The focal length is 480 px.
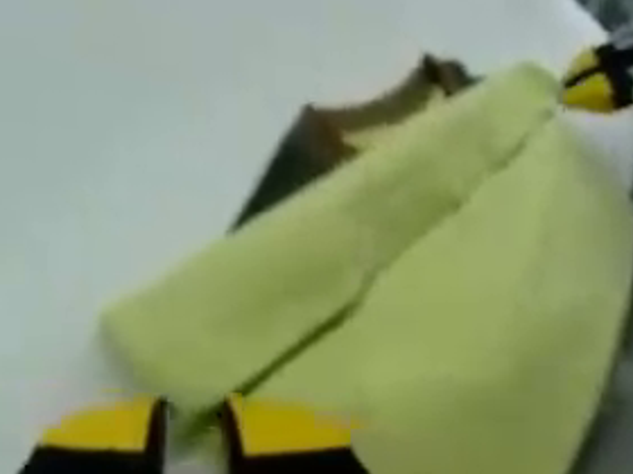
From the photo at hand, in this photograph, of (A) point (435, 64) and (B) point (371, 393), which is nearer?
(B) point (371, 393)

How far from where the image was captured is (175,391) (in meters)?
0.127

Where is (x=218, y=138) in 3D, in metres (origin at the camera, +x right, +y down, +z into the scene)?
(-0.040, -0.040, 0.192)

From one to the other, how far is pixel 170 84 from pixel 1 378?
0.141 metres

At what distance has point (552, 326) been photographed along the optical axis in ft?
0.699

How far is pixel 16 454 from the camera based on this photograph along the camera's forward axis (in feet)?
0.344

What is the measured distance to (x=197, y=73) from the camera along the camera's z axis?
0.679 ft

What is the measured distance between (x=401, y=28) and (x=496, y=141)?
0.353 feet

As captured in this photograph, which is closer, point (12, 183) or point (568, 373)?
point (12, 183)

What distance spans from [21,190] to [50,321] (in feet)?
0.163

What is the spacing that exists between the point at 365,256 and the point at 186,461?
97 millimetres

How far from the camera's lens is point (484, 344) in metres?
0.187

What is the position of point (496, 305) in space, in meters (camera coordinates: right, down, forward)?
(0.081, 0.030, 0.201)

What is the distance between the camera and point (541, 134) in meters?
0.319

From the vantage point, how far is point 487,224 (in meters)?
0.231

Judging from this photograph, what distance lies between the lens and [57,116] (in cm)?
16.3

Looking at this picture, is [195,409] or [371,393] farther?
[371,393]

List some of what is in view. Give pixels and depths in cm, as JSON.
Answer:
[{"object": "garment", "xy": [419, 292], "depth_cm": 18.8}]
